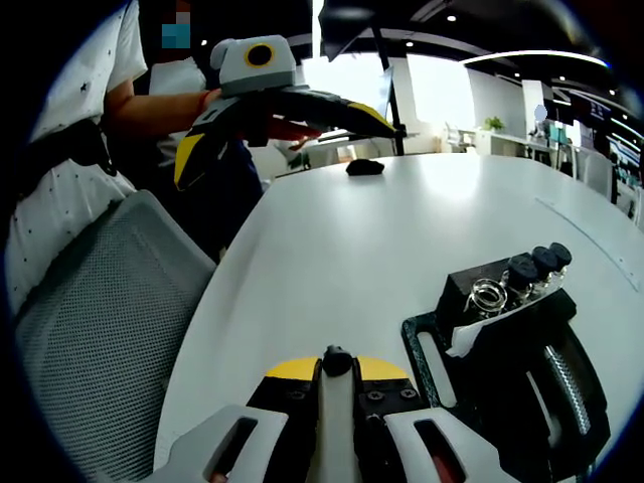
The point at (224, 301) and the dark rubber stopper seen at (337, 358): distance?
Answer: Approx. 0.14 m
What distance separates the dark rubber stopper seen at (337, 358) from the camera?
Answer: Approx. 0.11 m
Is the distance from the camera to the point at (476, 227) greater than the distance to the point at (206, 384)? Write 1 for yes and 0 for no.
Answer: 1
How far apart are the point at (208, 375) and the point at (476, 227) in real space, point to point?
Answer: Approx. 0.32 m
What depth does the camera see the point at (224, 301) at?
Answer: Approx. 0.20 m
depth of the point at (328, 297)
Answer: Approx. 0.18 m
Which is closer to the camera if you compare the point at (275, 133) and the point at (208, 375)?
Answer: The point at (208, 375)
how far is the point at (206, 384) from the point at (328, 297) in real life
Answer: Approx. 0.13 m
